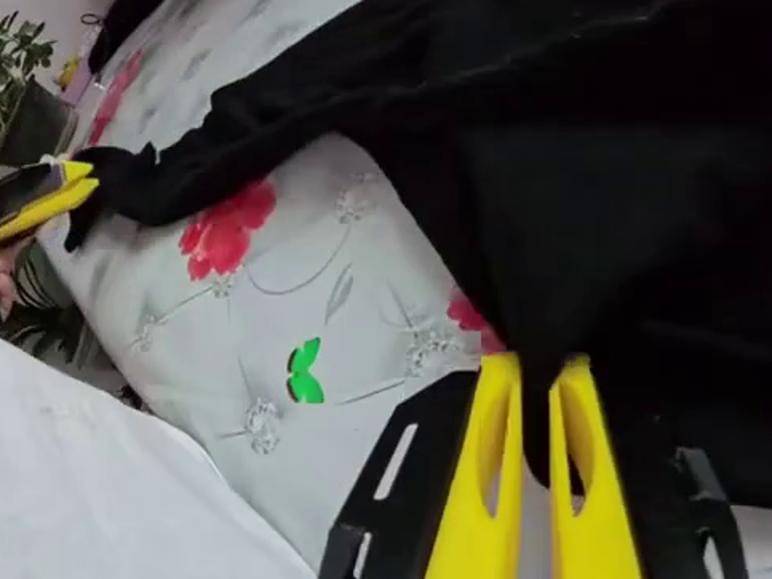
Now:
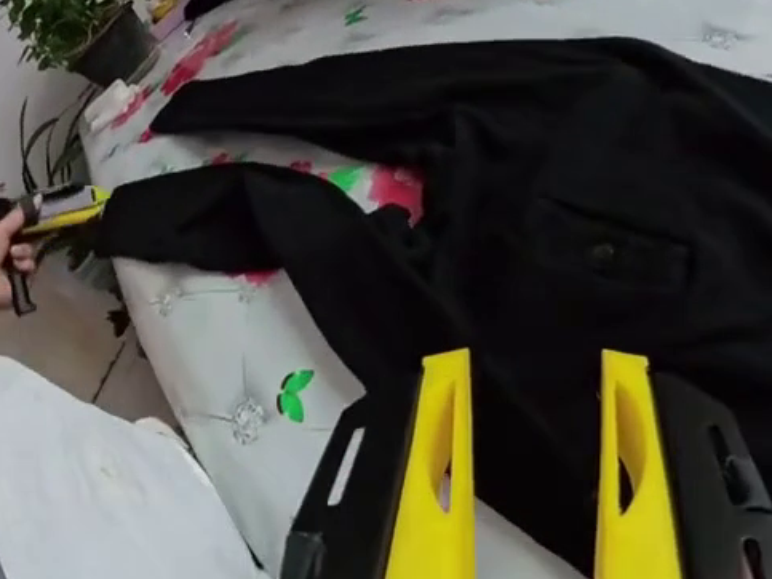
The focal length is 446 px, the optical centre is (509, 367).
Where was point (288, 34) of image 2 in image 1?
[194, 31]
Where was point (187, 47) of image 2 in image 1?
[101, 95]
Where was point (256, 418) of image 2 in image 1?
[271, 417]
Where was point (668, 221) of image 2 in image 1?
[690, 26]
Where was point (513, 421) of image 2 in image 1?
[594, 298]
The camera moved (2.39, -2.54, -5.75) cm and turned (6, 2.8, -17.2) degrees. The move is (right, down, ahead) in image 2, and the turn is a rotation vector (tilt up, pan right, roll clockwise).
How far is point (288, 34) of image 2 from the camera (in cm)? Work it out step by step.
Same point in image 1: (194, 31)
Lens distortion: too large to triangulate
Depth ≈ 48.7 cm
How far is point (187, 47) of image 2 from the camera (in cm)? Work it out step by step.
Same point in image 1: (101, 95)
Lens distortion: too large to triangulate
Depth ≈ 63.3 cm
